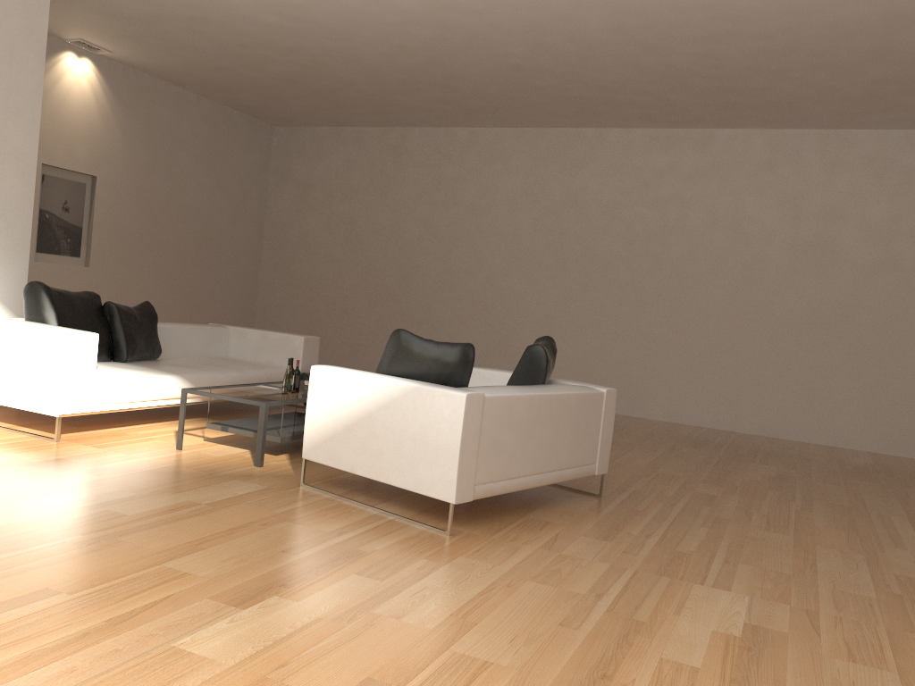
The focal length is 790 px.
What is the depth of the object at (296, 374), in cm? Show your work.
Edge pixels: (298, 359), (295, 392)
Actual size: about 24.5 cm
Apparent size = sqrt((298 - 295)^2 + (392 - 359)^2) = 33 px
Depth = focal length * actual size / apparent size = 790 * 24.5 / 33 = 586.5 cm
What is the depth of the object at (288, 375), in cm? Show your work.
Edge pixels: (290, 357), (286, 393)
Actual size: about 26.0 cm
Apparent size = sqrt((290 - 286)^2 + (393 - 357)^2) = 36 px
Depth = focal length * actual size / apparent size = 790 * 26.0 / 36 = 570.6 cm
